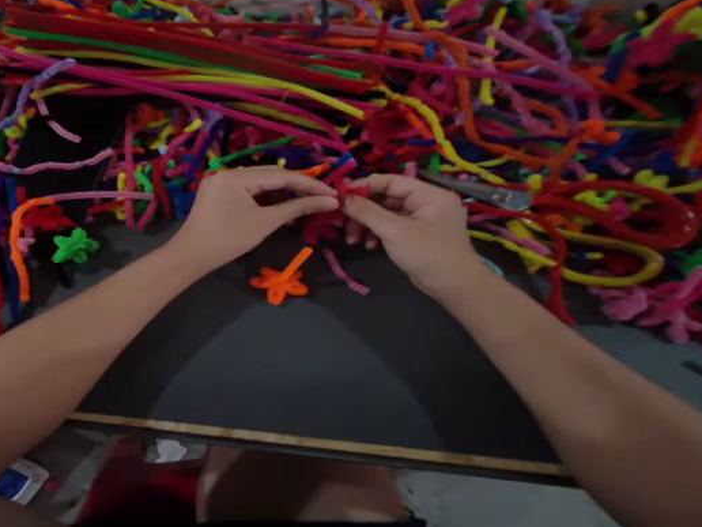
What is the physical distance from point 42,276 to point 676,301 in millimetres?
465

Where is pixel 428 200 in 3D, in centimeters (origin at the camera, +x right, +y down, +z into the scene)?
(4.8, -5.8, 33.5)

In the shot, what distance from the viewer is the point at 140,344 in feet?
0.910

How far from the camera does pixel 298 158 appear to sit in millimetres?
383

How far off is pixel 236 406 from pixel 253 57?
1.186 ft

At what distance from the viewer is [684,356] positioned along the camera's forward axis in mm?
399

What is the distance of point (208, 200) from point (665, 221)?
0.341 m

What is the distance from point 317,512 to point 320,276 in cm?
27.4

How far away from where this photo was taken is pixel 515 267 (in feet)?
1.349

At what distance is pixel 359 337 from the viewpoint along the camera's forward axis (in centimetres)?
32.9

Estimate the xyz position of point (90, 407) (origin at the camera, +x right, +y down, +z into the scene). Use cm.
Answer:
(-16.5, 12.6, 24.2)

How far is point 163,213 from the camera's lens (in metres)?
0.332

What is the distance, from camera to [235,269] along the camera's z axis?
33.0 cm

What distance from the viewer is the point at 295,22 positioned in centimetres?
43.9

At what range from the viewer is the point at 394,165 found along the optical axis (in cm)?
42.4

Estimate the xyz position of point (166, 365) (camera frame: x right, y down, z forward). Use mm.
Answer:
(-123, 94, 273)

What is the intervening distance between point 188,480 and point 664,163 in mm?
585

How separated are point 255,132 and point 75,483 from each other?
0.920 m
